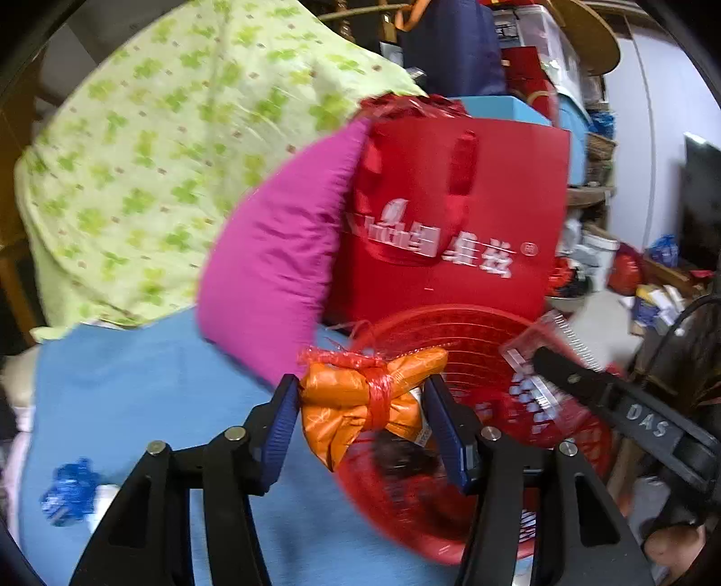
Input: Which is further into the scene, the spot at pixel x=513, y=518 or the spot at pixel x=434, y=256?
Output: The spot at pixel x=434, y=256
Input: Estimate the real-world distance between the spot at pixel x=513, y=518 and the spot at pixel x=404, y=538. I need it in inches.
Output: 4.1 inches
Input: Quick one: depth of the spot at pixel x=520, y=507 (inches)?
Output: 1.7 inches
